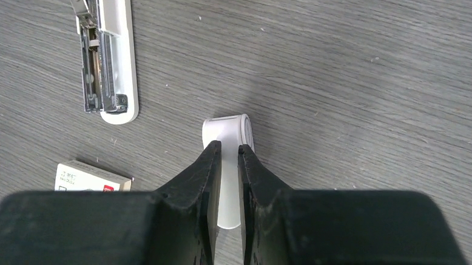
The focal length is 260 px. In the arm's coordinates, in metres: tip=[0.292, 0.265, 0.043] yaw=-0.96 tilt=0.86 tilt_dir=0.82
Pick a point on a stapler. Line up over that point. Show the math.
Stapler: at (106, 65)
Going straight down, the gripper lands at: (229, 149)
Gap right in the image ≈ -0.088 m
Gap up in the image ≈ 0.052 m
Image right, in the arm's axes = (cos(yaw), sin(yaw)) = (cos(-0.96), sin(-0.96)) = (0.574, -0.819)
Image up, in the arm's axes = (-sin(yaw), cos(yaw)) = (0.819, 0.574)
Move = gap right × image right + gap up × image up = -0.088 × (0.574, -0.819) + 0.052 × (0.819, 0.574) = (-0.008, 0.102) m
Target = tip + move = (0.292, 0.265) + (-0.008, 0.102) = (0.284, 0.367) m
Distance to move = √((-0.008)² + 0.102²) = 0.102 m
Lined up already (within 0.02 m)? 0.102 ≥ 0.02, so no
